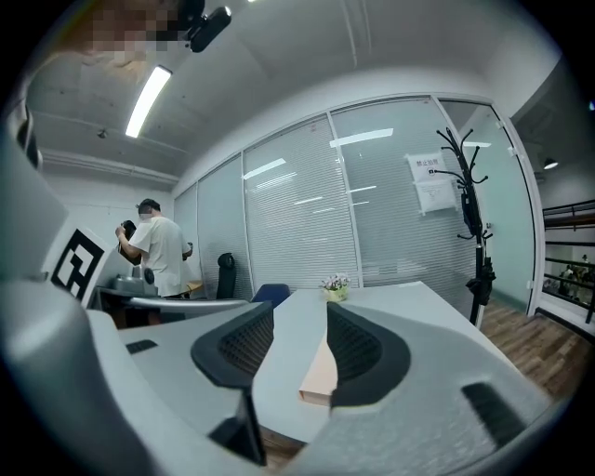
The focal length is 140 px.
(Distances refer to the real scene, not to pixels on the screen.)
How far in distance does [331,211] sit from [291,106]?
1350 millimetres

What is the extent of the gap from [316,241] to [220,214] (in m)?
1.31

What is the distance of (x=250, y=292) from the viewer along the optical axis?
1.44m

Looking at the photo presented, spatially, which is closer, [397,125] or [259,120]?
[397,125]

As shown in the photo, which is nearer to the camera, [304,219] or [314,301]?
[314,301]

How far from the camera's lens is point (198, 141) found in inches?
83.96

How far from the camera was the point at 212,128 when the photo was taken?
194.0 centimetres

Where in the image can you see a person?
(159, 251)

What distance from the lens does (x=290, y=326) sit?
61.4 centimetres

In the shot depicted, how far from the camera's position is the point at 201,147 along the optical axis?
6.726 feet

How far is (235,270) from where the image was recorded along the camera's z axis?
133.5 cm

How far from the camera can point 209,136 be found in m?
1.96

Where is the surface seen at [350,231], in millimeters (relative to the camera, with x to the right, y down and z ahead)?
(398, -24, 1042)

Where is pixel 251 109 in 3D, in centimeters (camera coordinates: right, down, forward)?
(-68.2, -178.3, 154.8)

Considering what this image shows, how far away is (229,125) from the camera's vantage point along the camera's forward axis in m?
1.73

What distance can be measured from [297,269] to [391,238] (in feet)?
2.63

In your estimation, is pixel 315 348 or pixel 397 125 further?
pixel 397 125

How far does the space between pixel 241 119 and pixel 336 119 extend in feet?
4.70
